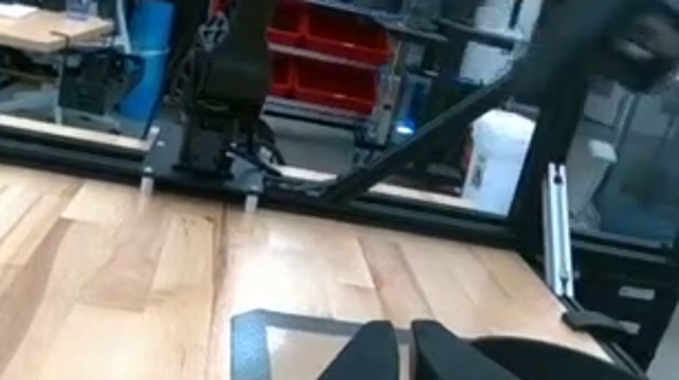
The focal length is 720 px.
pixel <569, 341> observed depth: 614 millimeters
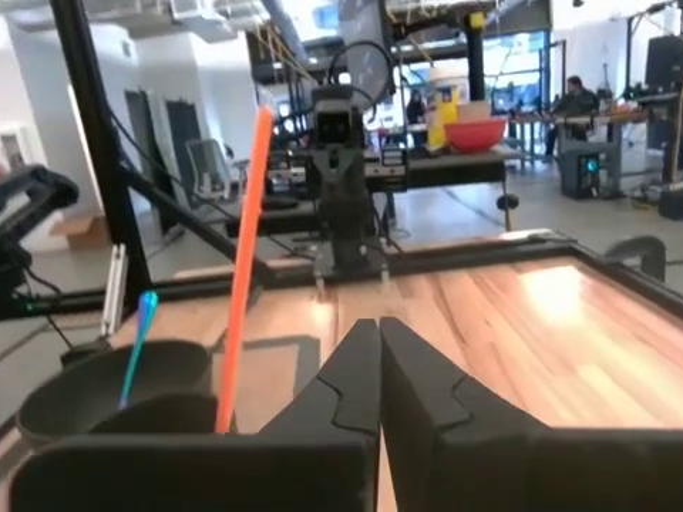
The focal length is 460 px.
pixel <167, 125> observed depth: 5325 millimeters
